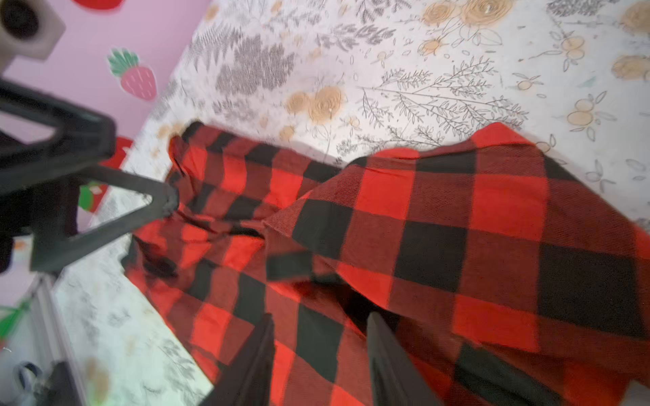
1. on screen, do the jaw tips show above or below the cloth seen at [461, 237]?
below
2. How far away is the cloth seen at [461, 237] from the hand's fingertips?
roughly 11.0 cm
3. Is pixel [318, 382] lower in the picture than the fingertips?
yes
